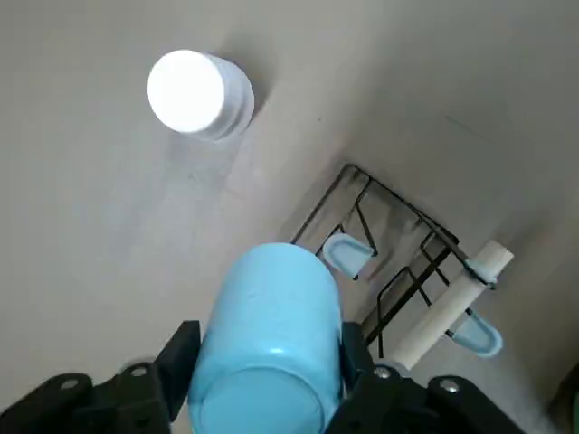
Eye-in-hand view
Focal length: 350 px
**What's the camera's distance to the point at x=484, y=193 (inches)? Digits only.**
13.3

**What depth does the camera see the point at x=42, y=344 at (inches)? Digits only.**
15.8

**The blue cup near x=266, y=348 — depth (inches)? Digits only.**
4.7

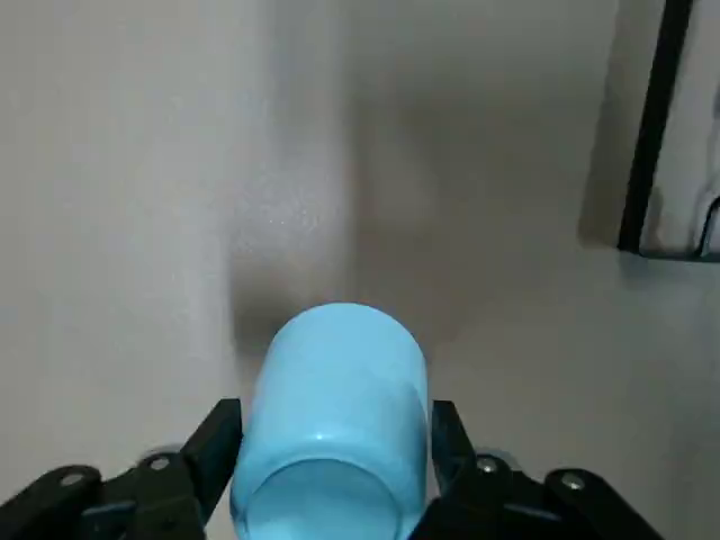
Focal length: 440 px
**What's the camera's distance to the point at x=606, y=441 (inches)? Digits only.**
7.9

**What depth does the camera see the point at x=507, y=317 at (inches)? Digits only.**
7.4

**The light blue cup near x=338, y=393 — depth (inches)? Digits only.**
5.0

